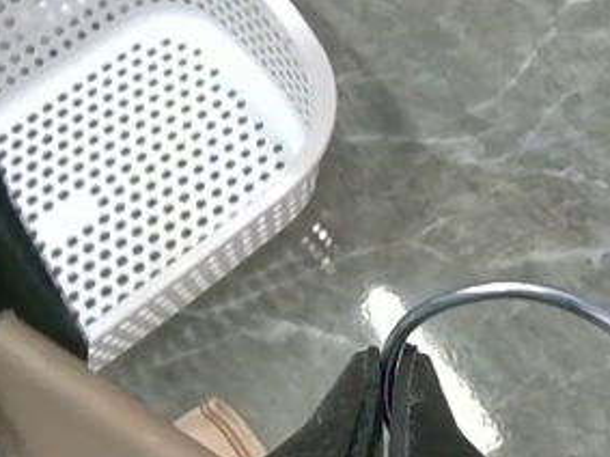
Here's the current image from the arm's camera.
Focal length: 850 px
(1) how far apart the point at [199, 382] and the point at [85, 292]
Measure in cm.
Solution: About 9.4 centimetres.
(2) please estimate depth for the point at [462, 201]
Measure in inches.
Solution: Roughly 20.5 inches from the viewpoint.
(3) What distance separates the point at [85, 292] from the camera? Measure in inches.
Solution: Maybe 21.2 inches.
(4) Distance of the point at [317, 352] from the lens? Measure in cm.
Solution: Somewhere near 50.1 centimetres.
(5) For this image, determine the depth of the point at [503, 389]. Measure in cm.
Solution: Around 47.1 centimetres.
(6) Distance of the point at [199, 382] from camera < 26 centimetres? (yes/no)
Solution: no
